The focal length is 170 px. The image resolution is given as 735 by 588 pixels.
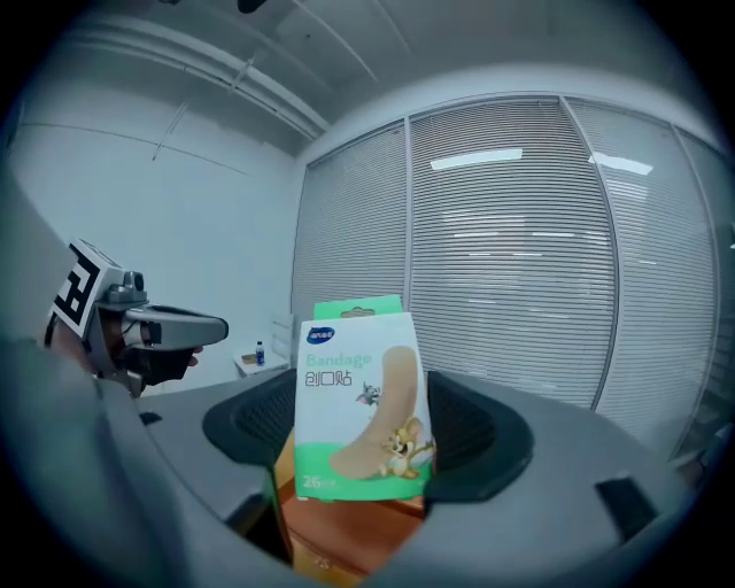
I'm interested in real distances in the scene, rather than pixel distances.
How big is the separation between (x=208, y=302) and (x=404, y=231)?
1682 mm

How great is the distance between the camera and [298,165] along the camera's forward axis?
170.3cm

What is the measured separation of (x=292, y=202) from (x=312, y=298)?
3.625 feet

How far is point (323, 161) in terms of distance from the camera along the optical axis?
147.4cm

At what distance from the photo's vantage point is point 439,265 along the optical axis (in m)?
0.877

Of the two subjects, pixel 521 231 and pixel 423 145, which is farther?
pixel 423 145

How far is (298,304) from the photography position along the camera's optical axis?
1555mm

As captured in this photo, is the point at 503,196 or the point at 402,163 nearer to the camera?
the point at 503,196

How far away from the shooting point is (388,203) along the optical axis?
105.9cm

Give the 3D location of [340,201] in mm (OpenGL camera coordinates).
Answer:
(-217, 718, -1304)

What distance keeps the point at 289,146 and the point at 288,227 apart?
3.683 feet

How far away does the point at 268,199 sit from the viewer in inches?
61.81

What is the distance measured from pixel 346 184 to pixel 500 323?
56.04 inches

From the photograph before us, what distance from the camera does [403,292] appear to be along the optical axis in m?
0.989

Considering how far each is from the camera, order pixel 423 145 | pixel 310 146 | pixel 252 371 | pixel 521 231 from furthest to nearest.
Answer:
pixel 310 146, pixel 252 371, pixel 423 145, pixel 521 231

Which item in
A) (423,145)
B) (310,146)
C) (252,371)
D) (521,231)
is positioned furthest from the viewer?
(310,146)

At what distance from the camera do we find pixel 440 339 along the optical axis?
2.821 feet

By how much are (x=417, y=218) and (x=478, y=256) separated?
15.82 inches

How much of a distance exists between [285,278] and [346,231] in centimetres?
84.2

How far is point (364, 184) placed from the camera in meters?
1.177

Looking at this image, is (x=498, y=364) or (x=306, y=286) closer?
(x=498, y=364)

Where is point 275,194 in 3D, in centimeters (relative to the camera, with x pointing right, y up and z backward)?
(-101.1, 104.7, -162.7)

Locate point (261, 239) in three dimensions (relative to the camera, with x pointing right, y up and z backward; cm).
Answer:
(-108.1, 51.7, -157.0)
